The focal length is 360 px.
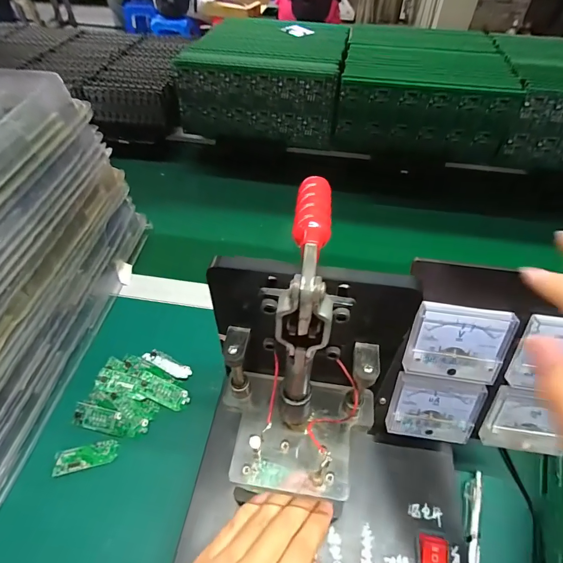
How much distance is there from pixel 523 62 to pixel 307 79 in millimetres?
443

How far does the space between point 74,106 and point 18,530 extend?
1.380 feet

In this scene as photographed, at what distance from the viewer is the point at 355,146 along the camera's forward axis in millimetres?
715

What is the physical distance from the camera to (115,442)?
14.56 inches

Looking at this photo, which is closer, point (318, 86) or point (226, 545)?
point (226, 545)

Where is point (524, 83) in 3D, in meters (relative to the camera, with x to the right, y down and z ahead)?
(0.418, -0.340, 0.621)

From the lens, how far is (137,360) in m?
0.420

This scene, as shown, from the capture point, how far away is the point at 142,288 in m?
0.527

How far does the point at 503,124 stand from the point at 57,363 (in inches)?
30.79

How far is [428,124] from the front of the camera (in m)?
0.654

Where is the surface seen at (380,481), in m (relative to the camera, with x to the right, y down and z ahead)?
(0.112, 0.227, 0.411)

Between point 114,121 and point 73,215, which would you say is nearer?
point 73,215

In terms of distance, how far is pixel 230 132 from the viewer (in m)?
0.734

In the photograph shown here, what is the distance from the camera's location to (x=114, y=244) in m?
0.498

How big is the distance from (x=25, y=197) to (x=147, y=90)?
49.7cm

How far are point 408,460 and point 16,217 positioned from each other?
0.464 meters

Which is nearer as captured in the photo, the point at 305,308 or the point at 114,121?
the point at 305,308

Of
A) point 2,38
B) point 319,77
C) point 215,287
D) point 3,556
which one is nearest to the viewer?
point 215,287

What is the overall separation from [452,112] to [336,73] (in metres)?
0.212

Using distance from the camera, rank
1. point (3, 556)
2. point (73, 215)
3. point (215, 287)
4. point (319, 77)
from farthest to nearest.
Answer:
1. point (319, 77)
2. point (73, 215)
3. point (3, 556)
4. point (215, 287)

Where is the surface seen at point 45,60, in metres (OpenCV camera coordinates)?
(-0.520, -0.488, 0.798)

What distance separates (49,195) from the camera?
14.43 inches

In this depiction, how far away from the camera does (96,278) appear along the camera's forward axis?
0.462m
